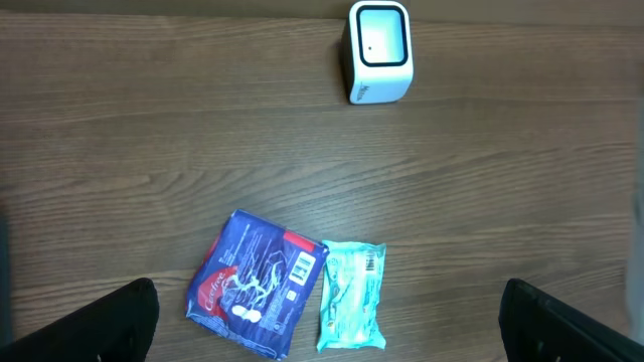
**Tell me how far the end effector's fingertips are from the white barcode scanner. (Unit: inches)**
It's 17 inches.

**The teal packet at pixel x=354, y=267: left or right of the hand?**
Hmm, right.

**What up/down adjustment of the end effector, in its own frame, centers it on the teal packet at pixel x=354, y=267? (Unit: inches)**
Move 8 inches down.

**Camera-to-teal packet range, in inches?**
16 inches or so.

